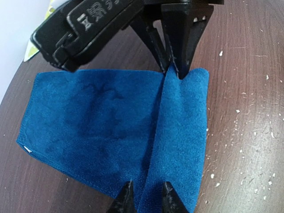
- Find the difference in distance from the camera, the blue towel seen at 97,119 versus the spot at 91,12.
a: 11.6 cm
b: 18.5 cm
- a
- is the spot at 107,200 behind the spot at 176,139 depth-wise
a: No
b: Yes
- b
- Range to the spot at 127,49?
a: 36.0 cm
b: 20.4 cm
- b
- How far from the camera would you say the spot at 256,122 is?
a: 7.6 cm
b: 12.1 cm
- b
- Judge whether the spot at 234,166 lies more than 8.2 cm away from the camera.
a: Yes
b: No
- a
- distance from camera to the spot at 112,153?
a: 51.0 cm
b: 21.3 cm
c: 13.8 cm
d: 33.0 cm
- c
